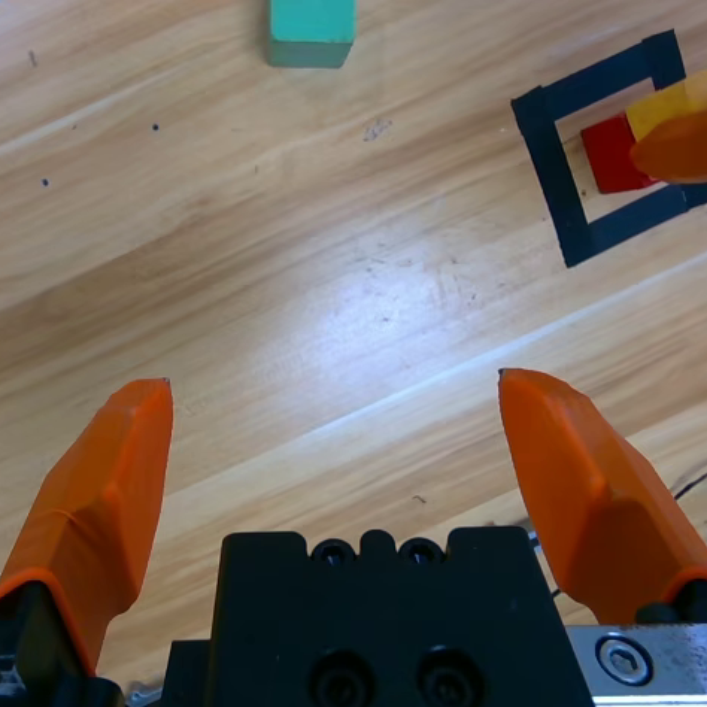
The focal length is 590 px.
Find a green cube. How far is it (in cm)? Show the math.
Pixel: (310, 30)
Endpoints: (270, 34), (354, 34)
Size in the image = 354 − 270 = 84 px
Physical size ≈ 4.0 cm
Distance = focal length × physical size / size in the image = 590 × 4.0 / 84 = 28.1 cm
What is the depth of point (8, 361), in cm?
33.3
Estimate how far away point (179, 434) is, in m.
0.350
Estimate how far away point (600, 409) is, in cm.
37.0
